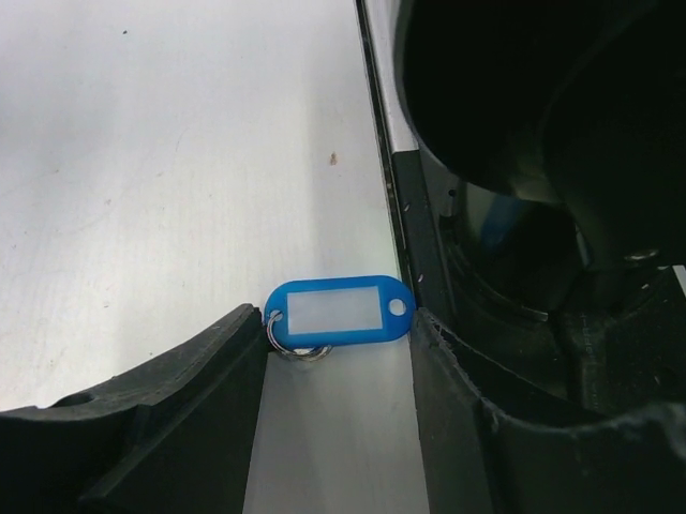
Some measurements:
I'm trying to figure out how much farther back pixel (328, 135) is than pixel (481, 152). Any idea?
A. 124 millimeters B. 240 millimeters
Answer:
A. 124 millimeters
